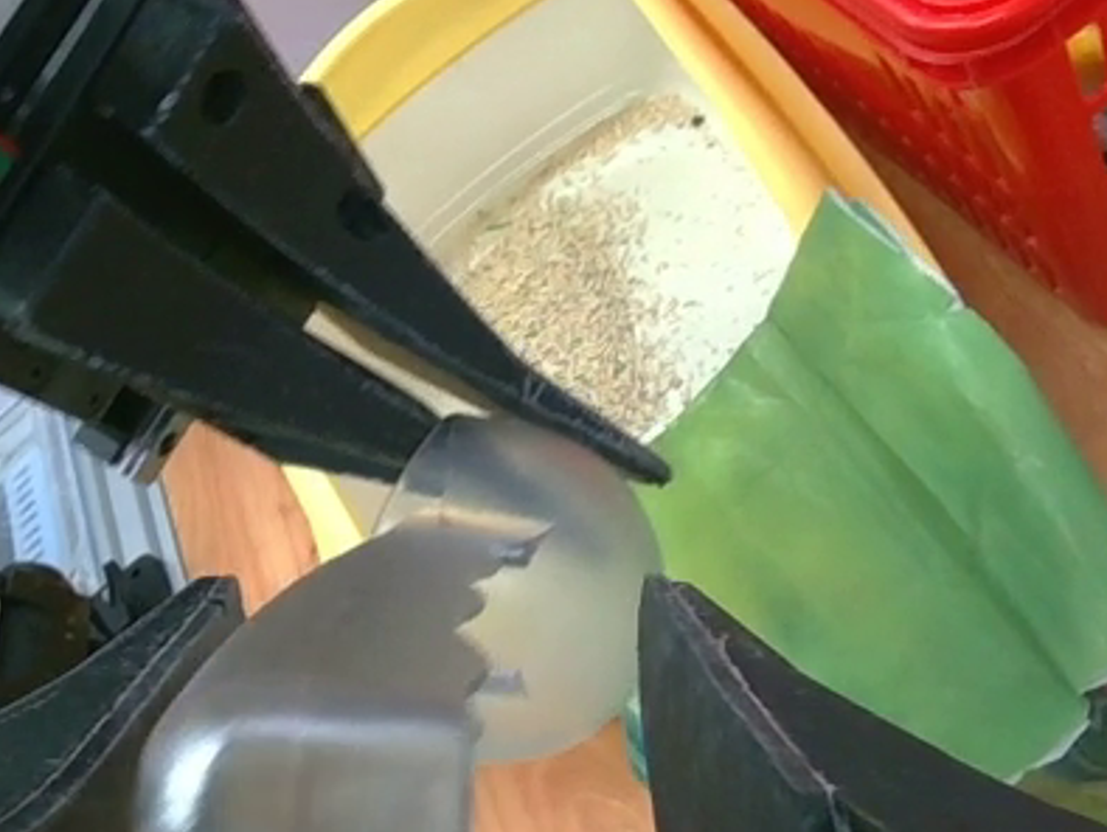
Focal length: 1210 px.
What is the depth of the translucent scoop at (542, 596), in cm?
20.1
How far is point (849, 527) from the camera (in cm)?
27.6
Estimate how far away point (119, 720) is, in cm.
9.8
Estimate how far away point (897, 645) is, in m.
0.260
